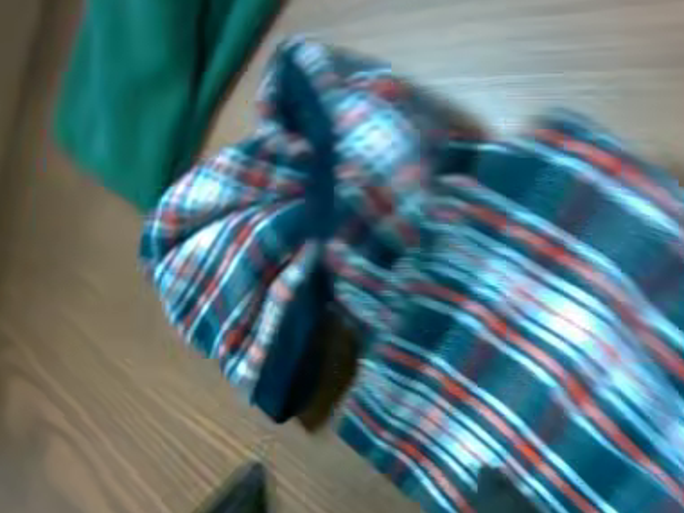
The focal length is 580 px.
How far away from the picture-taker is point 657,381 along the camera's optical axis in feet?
0.690

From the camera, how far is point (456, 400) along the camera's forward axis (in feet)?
0.873

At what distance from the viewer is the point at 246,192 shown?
1.102ft

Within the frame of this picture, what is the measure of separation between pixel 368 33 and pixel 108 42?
0.725 ft

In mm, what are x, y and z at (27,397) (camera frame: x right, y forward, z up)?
(-317, 607, -143)

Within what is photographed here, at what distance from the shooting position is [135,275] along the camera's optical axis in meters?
0.503

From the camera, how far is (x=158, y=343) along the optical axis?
1.503ft

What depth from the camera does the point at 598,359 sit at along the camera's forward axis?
9.03 inches

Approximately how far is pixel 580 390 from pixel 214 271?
0.199m

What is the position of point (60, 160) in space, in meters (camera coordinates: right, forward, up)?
(-0.305, 0.661, 0.104)

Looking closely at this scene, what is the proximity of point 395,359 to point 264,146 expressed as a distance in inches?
5.76

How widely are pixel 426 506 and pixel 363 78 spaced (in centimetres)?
23.3

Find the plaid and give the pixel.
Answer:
[589,316]

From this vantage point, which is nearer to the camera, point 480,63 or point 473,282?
point 473,282

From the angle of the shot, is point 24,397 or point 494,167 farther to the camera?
point 24,397

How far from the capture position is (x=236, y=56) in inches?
17.43

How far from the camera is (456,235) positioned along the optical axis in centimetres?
27.9

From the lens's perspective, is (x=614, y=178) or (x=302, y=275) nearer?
(x=614, y=178)
